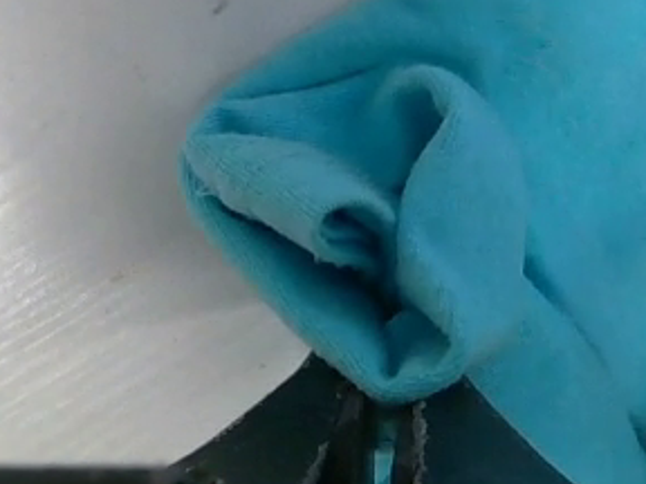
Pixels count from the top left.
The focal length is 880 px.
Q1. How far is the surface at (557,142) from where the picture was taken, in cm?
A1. 15 cm

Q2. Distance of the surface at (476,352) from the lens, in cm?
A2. 13 cm

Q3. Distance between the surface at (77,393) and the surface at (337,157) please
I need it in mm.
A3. 63 mm

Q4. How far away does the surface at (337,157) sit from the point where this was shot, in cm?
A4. 13 cm

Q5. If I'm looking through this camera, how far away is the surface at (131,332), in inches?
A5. 6 in

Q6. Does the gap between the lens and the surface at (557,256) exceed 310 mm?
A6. no

